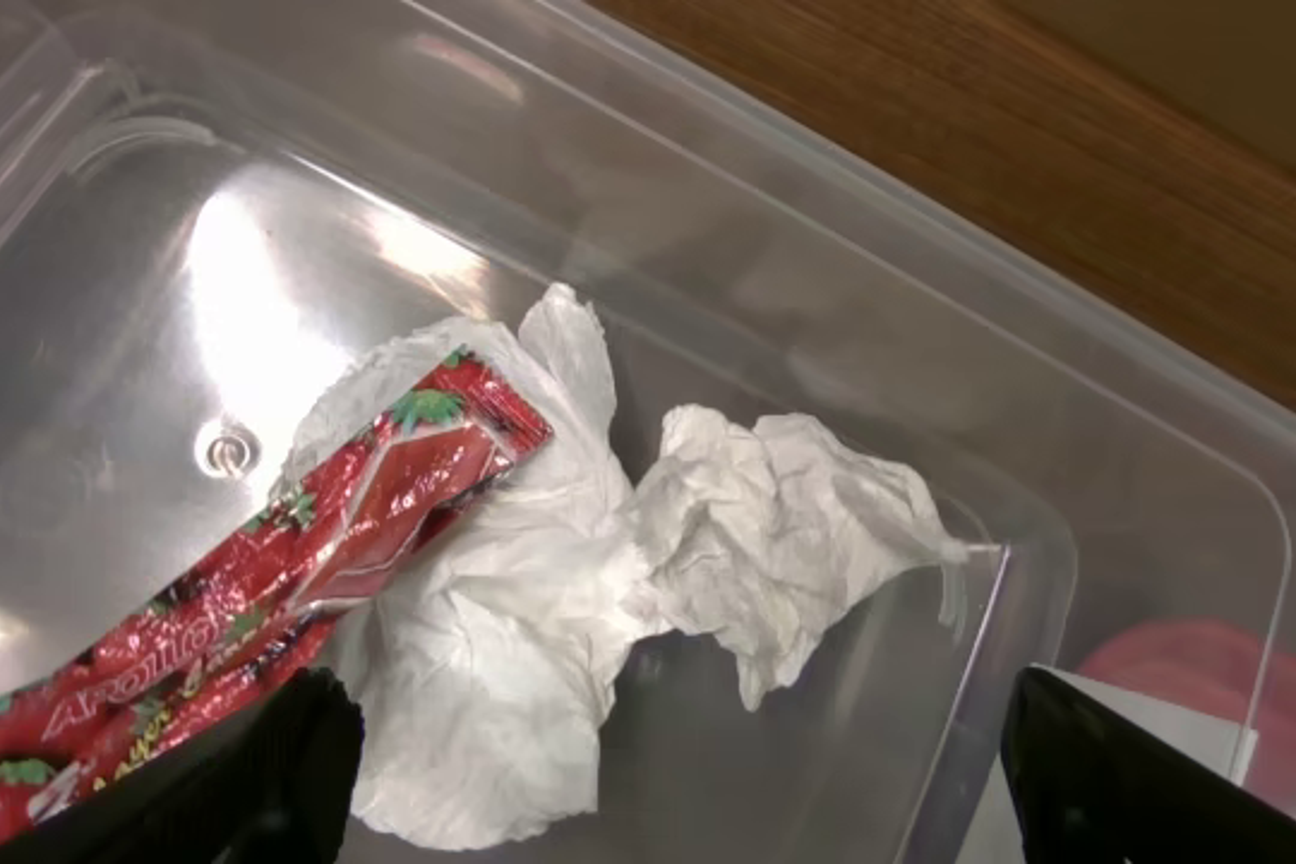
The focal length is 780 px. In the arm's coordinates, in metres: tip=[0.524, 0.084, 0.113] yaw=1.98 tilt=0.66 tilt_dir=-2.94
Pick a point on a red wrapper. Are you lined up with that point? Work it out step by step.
Red wrapper: pixel (236, 625)
Spot straight below the gripper: (615, 645)
Offset right in the image ≈ -0.079 m
Offset up in the image ≈ 0.005 m
Image right, in the arm's axes = (cos(yaw), sin(yaw)) = (cos(1.98), sin(1.98)) = (-0.398, 0.917)
Image up, in the arm's axes = (-sin(yaw), cos(yaw)) = (-0.917, -0.398)
Move = offset right × image right + offset up × image up = -0.079 × (-0.398, 0.917) + 0.005 × (-0.917, -0.398) = (0.027, -0.074) m
Goal = tip + move = (0.524, 0.084) + (0.027, -0.074) = (0.551, 0.010) m
Length of the move = √(0.027² + (-0.074)²) = 0.079 m
Lined up (within 0.02 m)? 0.079 ≥ 0.02, so no
